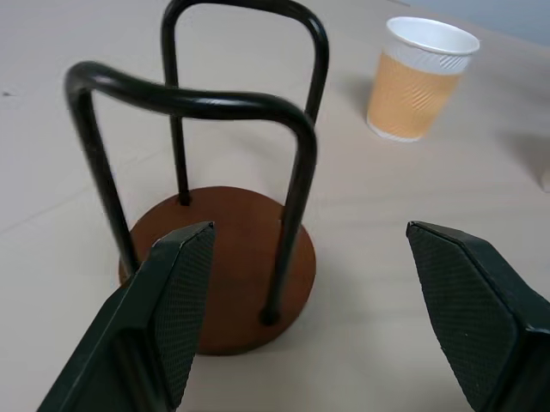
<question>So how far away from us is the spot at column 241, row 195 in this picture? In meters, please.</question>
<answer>approximately 0.217 m</answer>
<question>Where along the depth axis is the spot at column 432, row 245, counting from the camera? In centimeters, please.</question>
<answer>approximately 8.9 cm</answer>
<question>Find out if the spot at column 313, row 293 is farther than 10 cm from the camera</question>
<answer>yes</answer>
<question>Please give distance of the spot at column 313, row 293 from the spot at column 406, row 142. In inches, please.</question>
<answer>approximately 7.4 in</answer>
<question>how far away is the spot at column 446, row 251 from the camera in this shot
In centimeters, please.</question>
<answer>approximately 8.1 cm</answer>
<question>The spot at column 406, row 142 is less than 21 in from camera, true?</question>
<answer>yes</answer>
